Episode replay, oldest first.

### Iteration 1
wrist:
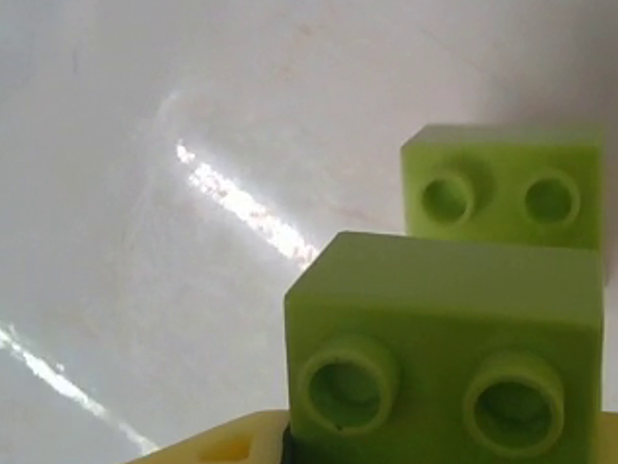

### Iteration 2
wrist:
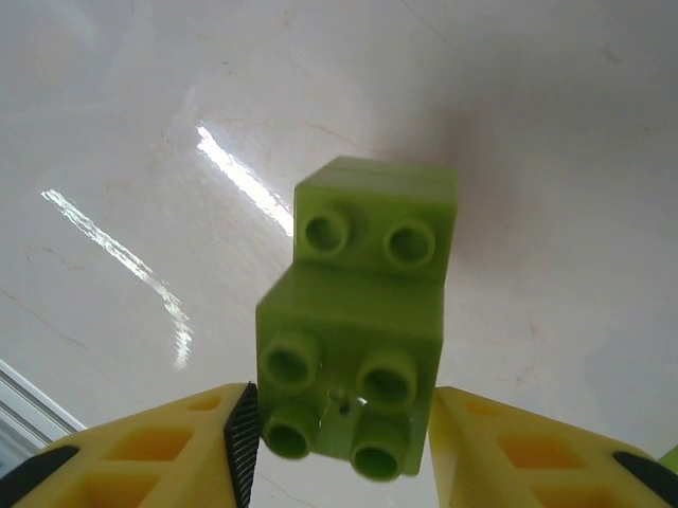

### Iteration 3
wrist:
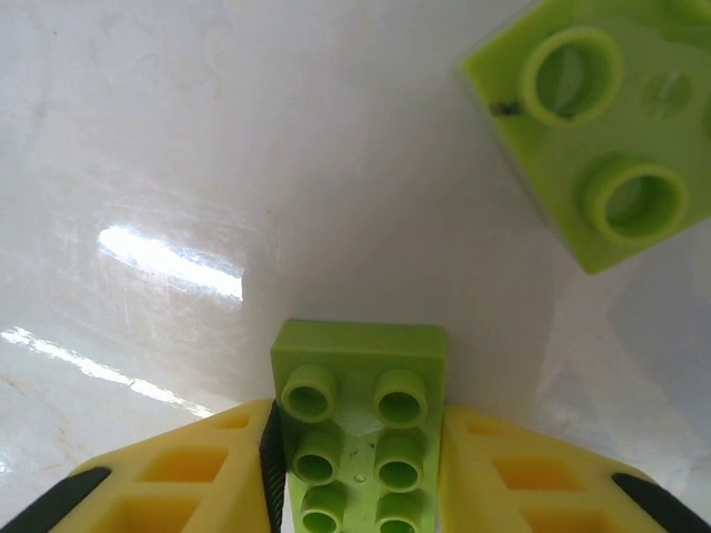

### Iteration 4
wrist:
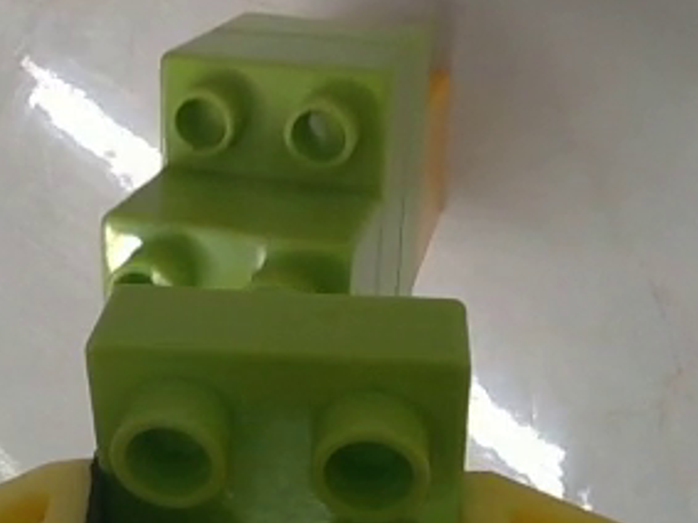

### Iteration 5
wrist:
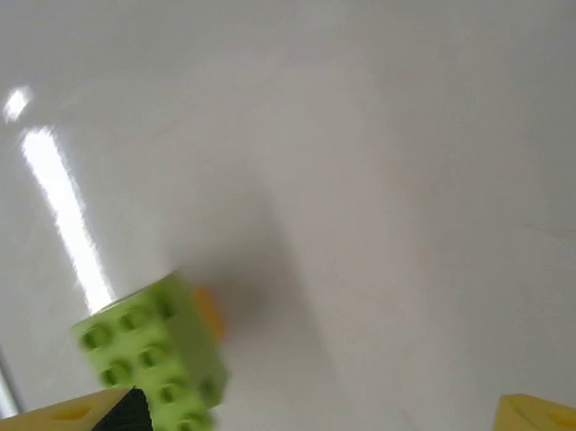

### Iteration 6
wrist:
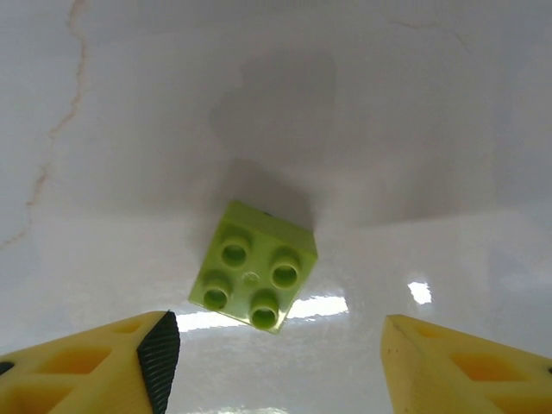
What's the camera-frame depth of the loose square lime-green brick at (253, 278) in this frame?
about 10.3 centimeters
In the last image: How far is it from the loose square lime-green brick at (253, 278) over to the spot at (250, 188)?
about 3.0 centimeters
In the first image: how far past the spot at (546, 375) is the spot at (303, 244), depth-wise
about 12.9 centimeters
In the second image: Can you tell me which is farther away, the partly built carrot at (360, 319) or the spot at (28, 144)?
the spot at (28, 144)
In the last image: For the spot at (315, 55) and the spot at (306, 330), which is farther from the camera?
the spot at (306, 330)
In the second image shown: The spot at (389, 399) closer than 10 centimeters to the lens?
yes
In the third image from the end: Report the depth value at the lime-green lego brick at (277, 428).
about 8.1 centimeters
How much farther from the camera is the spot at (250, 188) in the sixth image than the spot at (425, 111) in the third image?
4.8 centimeters
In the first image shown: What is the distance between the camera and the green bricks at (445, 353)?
about 7.6 centimeters
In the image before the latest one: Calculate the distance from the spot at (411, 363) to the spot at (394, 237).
about 8.1 centimeters
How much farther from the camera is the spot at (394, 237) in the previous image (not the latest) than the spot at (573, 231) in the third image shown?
23.7 centimeters
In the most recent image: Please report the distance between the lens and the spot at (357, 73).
about 10.2 centimeters
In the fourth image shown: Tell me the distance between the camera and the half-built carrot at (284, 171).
about 13.0 centimeters
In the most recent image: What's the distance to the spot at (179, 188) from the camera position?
about 11.5 centimeters
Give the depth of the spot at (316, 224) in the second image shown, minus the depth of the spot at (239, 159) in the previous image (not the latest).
-20.0 centimeters
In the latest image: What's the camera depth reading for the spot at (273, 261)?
about 10.0 centimeters
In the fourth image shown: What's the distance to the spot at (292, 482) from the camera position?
about 8.3 centimeters
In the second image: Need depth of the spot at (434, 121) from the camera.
about 14.1 centimeters
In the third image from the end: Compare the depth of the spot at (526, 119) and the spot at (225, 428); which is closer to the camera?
the spot at (225, 428)
